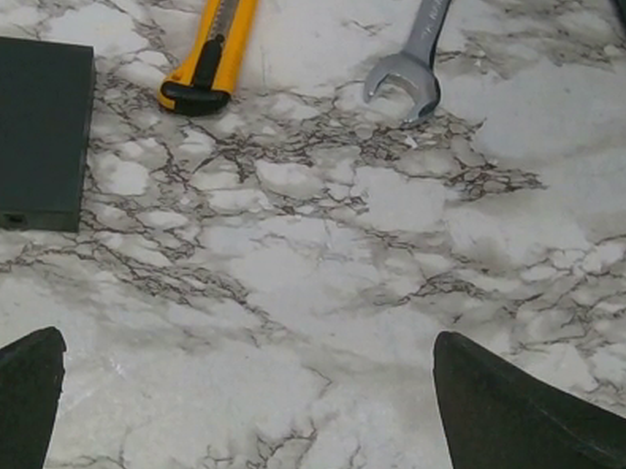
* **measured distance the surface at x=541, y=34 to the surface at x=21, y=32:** 34.6 cm.
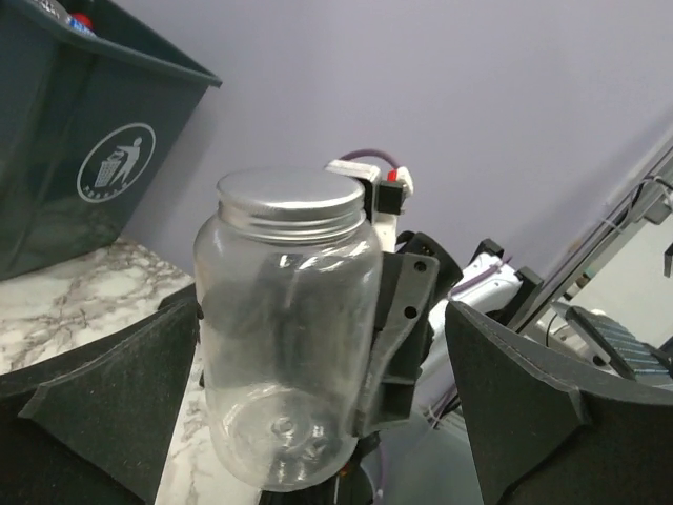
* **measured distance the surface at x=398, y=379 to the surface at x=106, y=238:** 63.1 cm.
